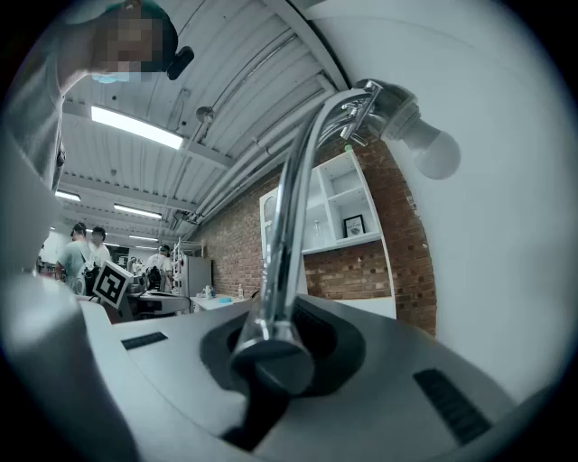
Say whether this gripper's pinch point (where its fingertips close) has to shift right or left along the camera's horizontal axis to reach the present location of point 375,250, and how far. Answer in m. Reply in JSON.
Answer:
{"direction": "right", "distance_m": 0.668}

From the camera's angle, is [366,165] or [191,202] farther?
[191,202]

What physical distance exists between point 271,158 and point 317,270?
1496mm

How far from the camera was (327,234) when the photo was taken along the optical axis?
3.795ft

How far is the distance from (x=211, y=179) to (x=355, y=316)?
2.985m

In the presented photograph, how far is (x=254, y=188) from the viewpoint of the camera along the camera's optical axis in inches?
83.51

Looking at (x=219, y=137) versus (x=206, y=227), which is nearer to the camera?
(x=219, y=137)

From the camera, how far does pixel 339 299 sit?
106.4cm

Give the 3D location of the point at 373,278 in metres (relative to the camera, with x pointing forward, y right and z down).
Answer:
(0.930, 0.645, 0.390)

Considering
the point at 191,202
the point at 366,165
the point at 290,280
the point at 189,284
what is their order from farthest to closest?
the point at 191,202 → the point at 189,284 → the point at 366,165 → the point at 290,280

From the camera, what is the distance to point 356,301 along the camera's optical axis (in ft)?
2.977

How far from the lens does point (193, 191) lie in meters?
2.659

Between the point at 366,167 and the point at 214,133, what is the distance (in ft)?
6.314

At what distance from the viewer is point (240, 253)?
2064 mm

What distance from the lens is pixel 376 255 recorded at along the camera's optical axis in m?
0.948

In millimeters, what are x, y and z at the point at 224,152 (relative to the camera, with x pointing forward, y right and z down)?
(1883, -1042, -1194)

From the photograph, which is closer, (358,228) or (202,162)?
(358,228)

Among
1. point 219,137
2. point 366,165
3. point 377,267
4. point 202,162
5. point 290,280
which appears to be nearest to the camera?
point 290,280

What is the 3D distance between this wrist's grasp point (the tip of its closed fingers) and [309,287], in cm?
127.9

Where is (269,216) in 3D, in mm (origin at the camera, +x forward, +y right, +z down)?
(1295, -198, -116)

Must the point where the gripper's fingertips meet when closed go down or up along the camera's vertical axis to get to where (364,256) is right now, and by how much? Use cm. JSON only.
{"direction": "down", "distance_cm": 17.6}

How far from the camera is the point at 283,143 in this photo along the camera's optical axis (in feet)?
4.735

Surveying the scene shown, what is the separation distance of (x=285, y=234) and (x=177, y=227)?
4.981 m

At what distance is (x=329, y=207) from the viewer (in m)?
0.921

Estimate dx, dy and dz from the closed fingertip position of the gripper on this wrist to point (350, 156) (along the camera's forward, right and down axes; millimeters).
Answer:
(795, 458, -587)

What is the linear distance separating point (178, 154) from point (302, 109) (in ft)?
6.419

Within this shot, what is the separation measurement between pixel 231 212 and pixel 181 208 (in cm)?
164.8
